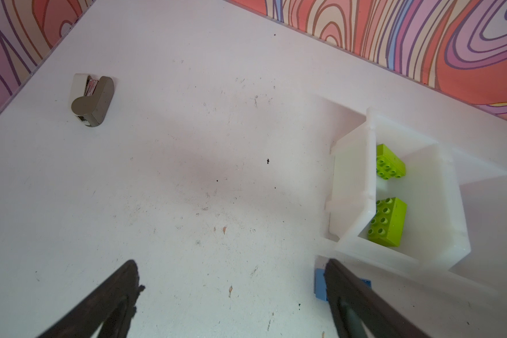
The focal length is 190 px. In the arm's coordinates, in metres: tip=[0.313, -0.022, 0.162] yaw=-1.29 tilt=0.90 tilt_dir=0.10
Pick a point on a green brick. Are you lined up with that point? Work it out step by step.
Green brick: at (386, 223)
Where the gripper would land if it went straight down: (200, 261)
Offset right in the image: about 0.248 m
Offset up in the image: about 0.042 m
Image right, in the arm's axes = (cos(yaw), sin(yaw)) = (cos(-1.29), sin(-1.29)) = (0.277, -0.961)
Image up, in the arm's axes = (-sin(yaw), cos(yaw)) = (0.961, 0.277)
Move = offset right * image right + offset up * image up = 0.248 * (0.277, -0.961) + 0.042 * (0.961, 0.277) = (0.109, -0.227) m
New position = tip + move = (0.313, -0.022) + (0.109, -0.227) = (0.422, -0.249) m
Length of the move = sqrt(0.109^2 + (-0.227)^2) = 0.252 m
Lined up (within 0.02 m)? 0.252 >= 0.02, so no
